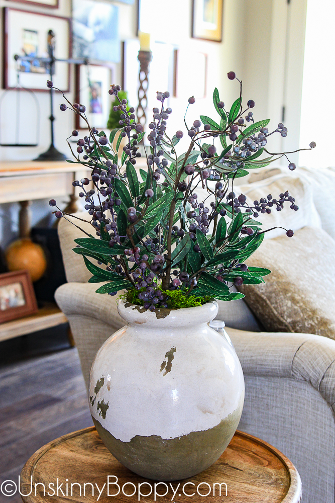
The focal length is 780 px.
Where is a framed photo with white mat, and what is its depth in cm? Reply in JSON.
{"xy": [33, 45], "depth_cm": 302.2}
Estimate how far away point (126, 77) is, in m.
3.405
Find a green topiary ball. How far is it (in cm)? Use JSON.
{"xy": [117, 113], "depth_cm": 311.6}
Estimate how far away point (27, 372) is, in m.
2.837
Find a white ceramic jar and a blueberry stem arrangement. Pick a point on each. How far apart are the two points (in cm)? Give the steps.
White ceramic jar: pixel (166, 392), depth ≈ 143.1 cm
Blueberry stem arrangement: pixel (171, 206), depth ≈ 142.5 cm
Gap in the image plane ≈ 33.9 cm
Depth gap = 143.1 − 142.5 = 0.6 cm
Distance = √(gap in the image plane² + depth gap²) = √(33.9² + 0.6²) = 33.9 cm
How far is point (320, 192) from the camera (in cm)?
236.1
